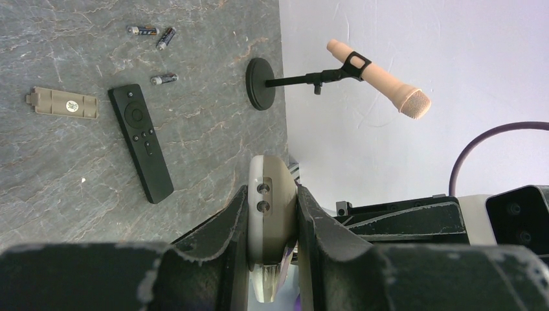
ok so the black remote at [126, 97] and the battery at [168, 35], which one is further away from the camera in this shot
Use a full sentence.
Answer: Of the black remote at [126, 97] and the battery at [168, 35], the more distant from the viewpoint is the battery.
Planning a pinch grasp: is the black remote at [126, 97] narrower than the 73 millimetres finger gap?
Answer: yep
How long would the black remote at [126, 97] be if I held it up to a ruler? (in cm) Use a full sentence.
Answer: Tip to tip, the black remote at [126, 97] measures about 15.0 centimetres.
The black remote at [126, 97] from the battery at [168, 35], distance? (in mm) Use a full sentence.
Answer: The distance from the black remote at [126, 97] to the battery at [168, 35] is 116 millimetres.
